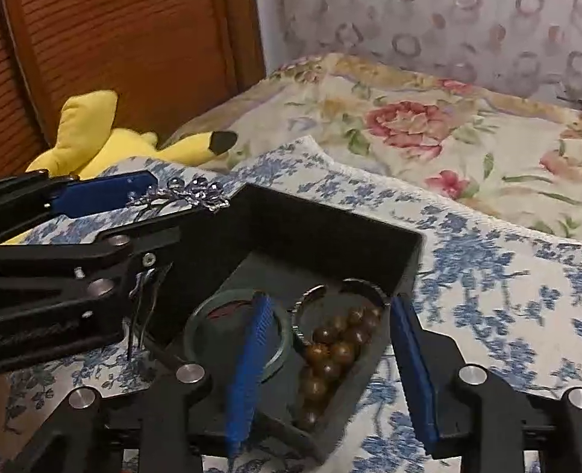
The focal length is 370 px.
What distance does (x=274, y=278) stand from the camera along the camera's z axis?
26.7 centimetres

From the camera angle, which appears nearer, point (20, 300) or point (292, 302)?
point (20, 300)

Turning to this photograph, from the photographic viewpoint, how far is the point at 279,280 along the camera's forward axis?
264 millimetres

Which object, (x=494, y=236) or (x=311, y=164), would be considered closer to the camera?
(x=494, y=236)

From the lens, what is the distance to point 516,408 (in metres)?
0.063

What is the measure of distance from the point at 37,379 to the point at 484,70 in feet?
6.808

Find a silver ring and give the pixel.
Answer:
(309, 300)

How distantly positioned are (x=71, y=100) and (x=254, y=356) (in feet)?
2.075

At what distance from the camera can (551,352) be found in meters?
0.184

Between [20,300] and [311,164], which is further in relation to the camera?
[311,164]

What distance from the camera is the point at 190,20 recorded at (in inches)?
39.48

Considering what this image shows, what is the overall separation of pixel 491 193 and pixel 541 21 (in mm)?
1332

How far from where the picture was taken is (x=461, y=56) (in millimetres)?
1626

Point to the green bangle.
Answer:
[207,318]

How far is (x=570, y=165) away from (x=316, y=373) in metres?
0.929

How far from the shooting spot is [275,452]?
7.01 inches

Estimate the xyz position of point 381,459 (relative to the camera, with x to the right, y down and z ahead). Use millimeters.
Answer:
(44, 119, 166)

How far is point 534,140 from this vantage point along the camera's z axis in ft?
2.773

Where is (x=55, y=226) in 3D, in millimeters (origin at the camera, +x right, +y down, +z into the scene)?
(-268, -7, 360)
